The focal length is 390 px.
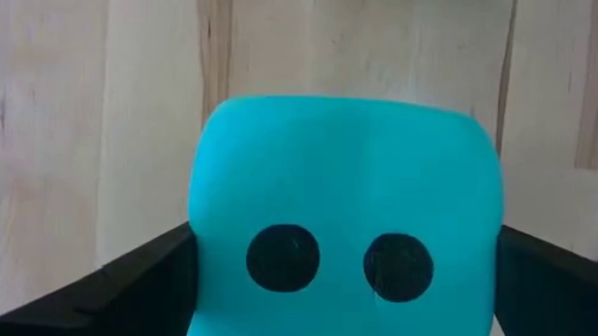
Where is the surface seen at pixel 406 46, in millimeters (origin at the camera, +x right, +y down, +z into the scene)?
(45, -50, 159)

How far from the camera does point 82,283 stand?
0.07 m

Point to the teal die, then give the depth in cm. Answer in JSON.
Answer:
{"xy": [347, 235], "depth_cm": 8.6}

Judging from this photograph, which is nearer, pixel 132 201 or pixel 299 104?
pixel 299 104

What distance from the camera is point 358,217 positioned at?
0.09 m

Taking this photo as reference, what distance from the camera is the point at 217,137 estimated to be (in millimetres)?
89

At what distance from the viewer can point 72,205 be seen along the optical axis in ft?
0.55

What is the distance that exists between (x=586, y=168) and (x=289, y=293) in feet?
0.49

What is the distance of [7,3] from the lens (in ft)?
0.52

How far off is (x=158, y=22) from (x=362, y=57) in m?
0.09

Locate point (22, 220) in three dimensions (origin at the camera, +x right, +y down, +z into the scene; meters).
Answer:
(-0.118, 0.023, 0.168)

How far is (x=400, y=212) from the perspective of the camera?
8.6cm

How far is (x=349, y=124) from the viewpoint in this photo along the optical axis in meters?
0.09

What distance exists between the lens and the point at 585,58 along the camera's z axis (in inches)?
6.25

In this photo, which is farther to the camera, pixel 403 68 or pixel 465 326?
pixel 403 68

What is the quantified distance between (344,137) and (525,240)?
4.8 centimetres

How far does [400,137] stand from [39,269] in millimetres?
167
